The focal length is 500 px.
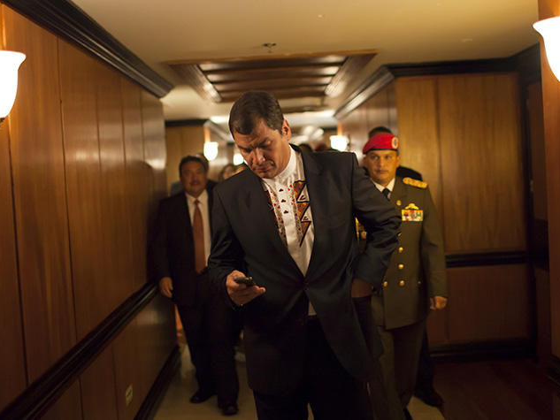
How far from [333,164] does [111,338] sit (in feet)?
6.33

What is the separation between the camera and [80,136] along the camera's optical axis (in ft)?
8.88

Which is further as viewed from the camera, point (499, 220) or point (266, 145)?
point (499, 220)

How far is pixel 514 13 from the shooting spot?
10.8ft

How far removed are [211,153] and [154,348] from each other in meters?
4.74

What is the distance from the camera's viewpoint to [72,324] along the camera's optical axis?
247cm

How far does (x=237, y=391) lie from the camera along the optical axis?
3826 millimetres

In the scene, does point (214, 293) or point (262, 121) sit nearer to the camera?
point (262, 121)

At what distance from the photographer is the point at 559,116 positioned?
2097mm

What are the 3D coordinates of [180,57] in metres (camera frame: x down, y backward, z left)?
(-1.23, -4.04, 0.80)

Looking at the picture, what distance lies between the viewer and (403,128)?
4647 millimetres

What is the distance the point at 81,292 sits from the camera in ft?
8.57

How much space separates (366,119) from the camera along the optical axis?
608 centimetres

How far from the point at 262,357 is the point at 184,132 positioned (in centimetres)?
717

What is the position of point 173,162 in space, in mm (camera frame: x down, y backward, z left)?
(-817, -8560, 1813)

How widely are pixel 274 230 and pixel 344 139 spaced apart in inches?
238

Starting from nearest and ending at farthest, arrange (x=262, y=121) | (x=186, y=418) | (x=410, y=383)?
1. (x=262, y=121)
2. (x=410, y=383)
3. (x=186, y=418)

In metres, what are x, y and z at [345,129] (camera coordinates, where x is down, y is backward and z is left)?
(-1.28, -7.95, -1.05)

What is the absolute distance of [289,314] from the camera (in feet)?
5.97

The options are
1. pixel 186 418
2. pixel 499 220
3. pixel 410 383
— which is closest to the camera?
pixel 410 383

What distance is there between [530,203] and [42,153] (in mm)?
4137

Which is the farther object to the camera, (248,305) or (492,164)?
(492,164)

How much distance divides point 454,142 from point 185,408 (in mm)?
3320
